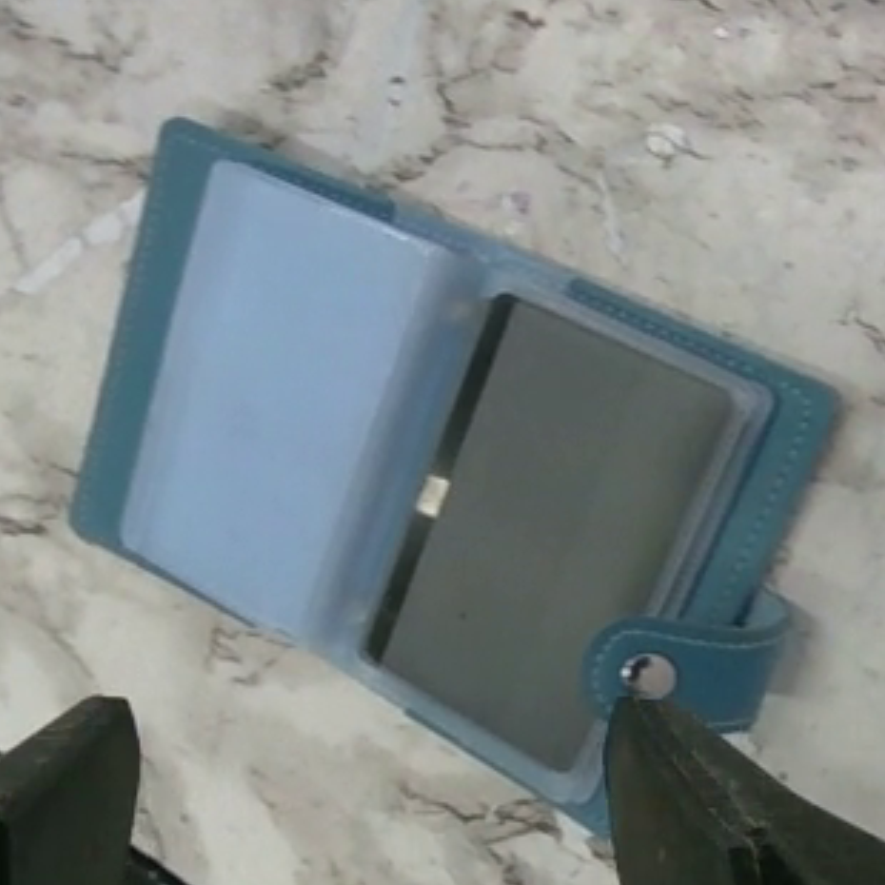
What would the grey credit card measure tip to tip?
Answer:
8.6 cm
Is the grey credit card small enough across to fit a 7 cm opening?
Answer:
yes
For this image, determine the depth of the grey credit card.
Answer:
24.3 cm
